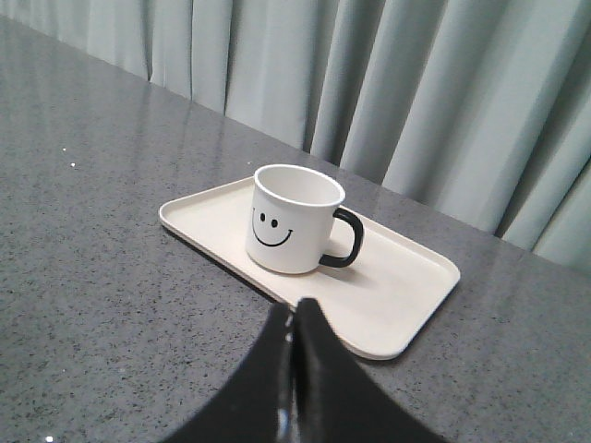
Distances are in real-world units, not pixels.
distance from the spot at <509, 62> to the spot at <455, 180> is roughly 17.8 centimeters
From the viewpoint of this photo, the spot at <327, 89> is 75.3 centimeters away.
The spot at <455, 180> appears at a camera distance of 69.0 centimeters.
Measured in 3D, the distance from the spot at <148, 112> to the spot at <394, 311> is 59.1 centimeters.
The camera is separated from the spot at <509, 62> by 59.6 centimeters.
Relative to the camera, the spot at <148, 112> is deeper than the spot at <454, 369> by 42.7 centimeters.
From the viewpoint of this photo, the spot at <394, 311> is 44.6 centimeters away.
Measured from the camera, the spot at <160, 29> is 92.3 centimeters away.
